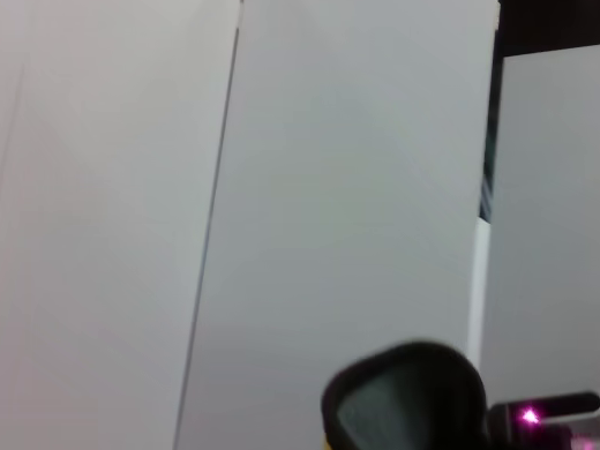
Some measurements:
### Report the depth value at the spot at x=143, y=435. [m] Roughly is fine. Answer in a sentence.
Its depth is about 0.94 metres.

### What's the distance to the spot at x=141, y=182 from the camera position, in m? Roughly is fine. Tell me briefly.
0.93 metres.

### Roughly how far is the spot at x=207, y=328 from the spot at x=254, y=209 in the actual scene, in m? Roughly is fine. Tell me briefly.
Around 0.19 metres, point to point.

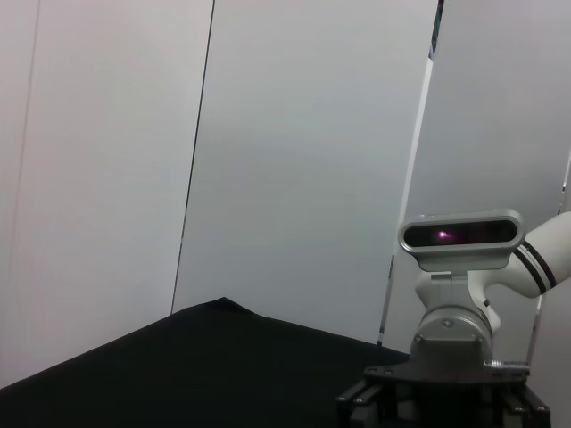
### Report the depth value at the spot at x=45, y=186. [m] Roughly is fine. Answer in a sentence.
Its depth is about 0.70 metres.

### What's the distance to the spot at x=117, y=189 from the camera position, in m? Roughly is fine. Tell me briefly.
0.84 metres.

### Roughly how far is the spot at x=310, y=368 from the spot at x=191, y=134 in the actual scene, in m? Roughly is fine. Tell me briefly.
Around 0.49 metres, point to point.

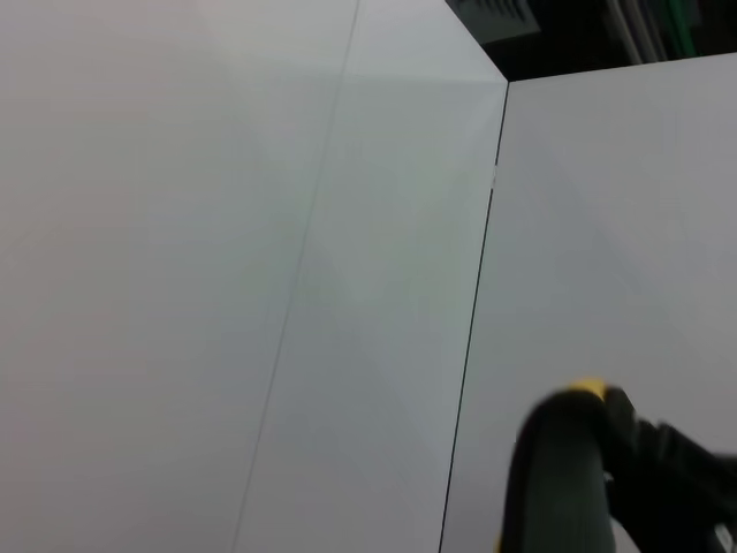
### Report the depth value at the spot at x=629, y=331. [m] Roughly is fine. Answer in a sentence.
Its depth is about 1.01 metres.

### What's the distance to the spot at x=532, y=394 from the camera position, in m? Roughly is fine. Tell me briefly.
1.04 metres.

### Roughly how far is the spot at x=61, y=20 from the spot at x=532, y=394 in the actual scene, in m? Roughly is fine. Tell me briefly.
Around 0.78 metres, point to point.

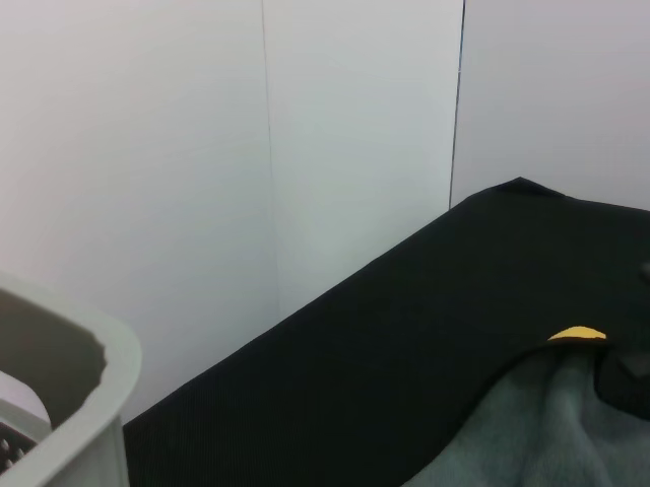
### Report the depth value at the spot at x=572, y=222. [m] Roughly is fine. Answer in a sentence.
Its depth is about 0.80 metres.

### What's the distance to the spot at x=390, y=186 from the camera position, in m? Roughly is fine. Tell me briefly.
0.81 metres.

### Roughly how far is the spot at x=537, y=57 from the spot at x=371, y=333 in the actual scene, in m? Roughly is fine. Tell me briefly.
Around 0.50 metres, point to point.

